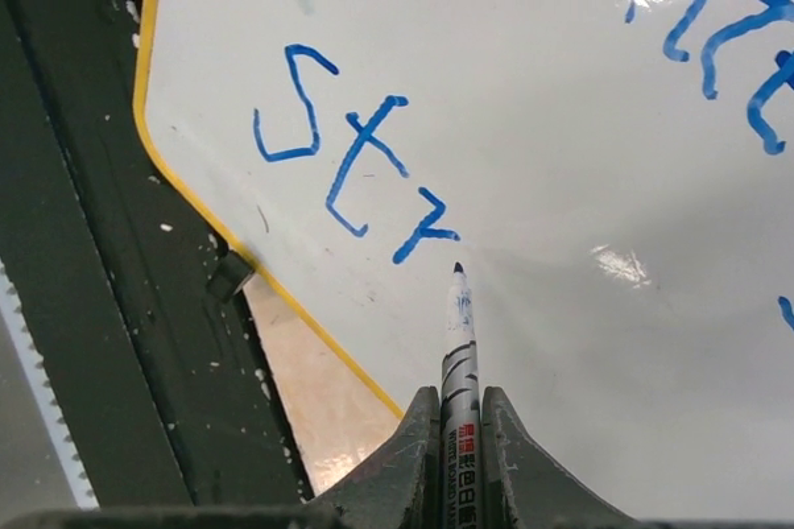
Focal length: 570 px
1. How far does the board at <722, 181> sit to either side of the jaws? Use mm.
66 millimetres to the right
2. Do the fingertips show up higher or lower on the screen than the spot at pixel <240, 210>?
lower
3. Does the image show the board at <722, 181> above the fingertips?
yes
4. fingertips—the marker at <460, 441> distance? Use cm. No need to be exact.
about 5 centimetres
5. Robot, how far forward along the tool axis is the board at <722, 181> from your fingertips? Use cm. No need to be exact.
about 4 centimetres
